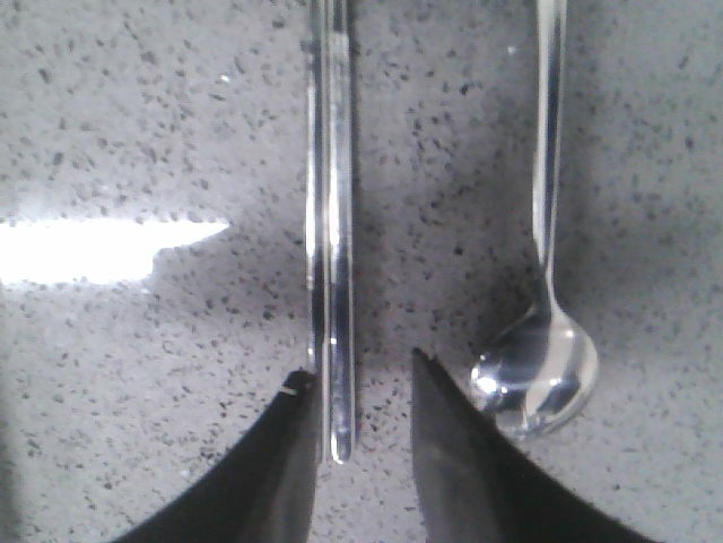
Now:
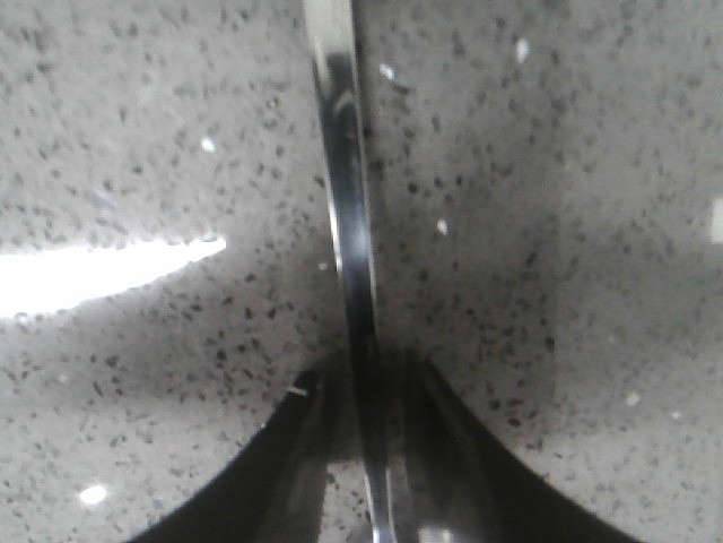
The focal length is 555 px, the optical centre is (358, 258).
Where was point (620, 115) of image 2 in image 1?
out of view
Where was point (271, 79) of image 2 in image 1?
out of view
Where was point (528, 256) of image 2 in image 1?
[682, 60]
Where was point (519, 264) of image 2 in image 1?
[674, 66]
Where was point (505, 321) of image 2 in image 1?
[656, 119]
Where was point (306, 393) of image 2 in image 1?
on the gripper
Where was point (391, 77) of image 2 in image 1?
out of view
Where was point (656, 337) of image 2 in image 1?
out of view
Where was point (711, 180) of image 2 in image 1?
out of view
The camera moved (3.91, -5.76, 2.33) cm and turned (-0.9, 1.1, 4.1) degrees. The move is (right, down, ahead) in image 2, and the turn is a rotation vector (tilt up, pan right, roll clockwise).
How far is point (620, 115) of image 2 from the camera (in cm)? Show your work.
Same point in image 1: out of view, so can't triangulate
Depth by eye ≈ 11.4 cm
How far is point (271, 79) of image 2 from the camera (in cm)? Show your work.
Same point in image 1: out of view, so can't triangulate
Depth by eye ≈ 10.4 cm
